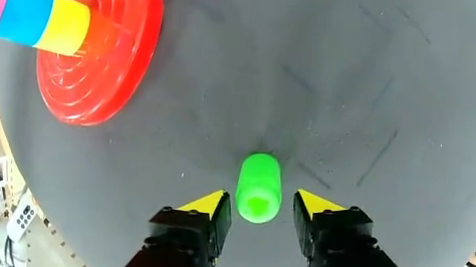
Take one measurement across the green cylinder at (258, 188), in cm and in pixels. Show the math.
True size: about 2.3 cm
Edge pixels: (237, 188), (280, 188)
Size in the image = 280 - 237 = 43 px
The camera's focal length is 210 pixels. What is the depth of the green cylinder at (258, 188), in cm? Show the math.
Depth = focal length * true size / size in the image = 210 * 2.3 / 43 = 11.2 cm
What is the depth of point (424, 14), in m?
0.15
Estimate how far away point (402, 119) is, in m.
0.16
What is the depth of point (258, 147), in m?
0.15
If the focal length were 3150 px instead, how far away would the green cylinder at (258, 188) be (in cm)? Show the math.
Depth = focal length * true size / size in the image = 3150 * 2.3 / 43 = 168.5 cm
